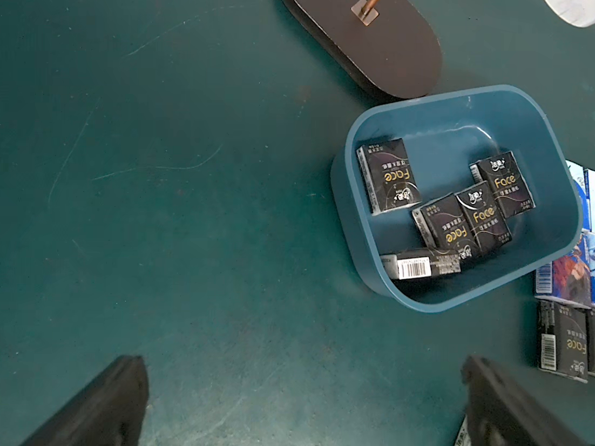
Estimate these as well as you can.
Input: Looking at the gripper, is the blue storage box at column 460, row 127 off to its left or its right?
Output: Right
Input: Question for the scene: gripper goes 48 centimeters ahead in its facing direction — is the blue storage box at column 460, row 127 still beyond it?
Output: Nope
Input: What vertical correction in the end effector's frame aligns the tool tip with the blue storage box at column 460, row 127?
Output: 4.8 centimeters down
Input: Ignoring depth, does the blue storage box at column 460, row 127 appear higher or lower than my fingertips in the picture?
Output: Higher
